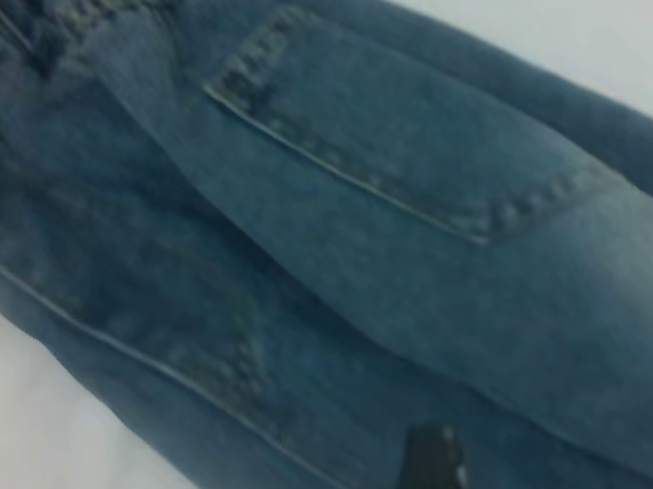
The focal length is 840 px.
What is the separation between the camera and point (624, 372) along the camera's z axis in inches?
10.49

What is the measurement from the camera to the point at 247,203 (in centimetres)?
30.3

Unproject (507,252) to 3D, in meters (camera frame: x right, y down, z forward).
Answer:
(0.062, 0.003, 0.287)

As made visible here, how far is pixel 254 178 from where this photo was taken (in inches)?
12.07

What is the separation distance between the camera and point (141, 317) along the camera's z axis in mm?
287

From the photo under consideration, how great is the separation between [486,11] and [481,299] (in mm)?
133

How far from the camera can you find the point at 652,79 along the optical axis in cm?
32.5

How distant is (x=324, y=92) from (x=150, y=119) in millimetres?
66

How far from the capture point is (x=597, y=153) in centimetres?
30.9

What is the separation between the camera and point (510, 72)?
329 mm

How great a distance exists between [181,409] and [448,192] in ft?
0.389

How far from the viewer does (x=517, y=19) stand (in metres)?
0.342

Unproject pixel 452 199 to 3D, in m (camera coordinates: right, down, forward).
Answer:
(0.045, -0.016, 0.297)

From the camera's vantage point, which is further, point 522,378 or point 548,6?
point 548,6

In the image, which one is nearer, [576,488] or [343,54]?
[576,488]

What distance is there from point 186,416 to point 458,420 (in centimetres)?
8.7

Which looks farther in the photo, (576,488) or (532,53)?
(532,53)

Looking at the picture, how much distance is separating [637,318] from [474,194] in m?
0.069

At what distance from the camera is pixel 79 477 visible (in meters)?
0.280

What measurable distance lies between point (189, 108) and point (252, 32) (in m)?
0.043

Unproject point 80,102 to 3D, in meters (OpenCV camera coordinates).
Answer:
(-0.093, -0.054, 0.325)
